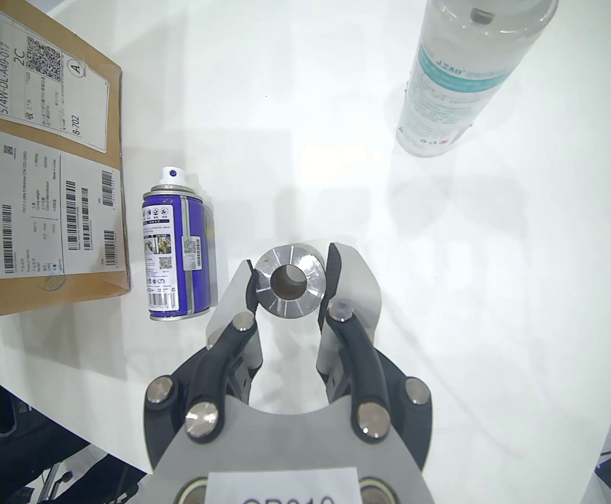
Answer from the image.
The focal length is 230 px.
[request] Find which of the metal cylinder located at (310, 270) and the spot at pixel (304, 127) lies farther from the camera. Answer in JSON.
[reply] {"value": "spot at pixel (304, 127)"}
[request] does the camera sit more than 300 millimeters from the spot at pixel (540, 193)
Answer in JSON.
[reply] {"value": false}
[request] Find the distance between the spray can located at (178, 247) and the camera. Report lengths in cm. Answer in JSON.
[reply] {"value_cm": 16.9}
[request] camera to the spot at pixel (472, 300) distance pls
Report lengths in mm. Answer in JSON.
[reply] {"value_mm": 149}
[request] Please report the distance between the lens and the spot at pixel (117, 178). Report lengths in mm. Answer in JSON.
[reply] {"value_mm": 221}
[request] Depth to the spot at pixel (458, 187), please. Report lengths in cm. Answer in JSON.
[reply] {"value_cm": 14.9}
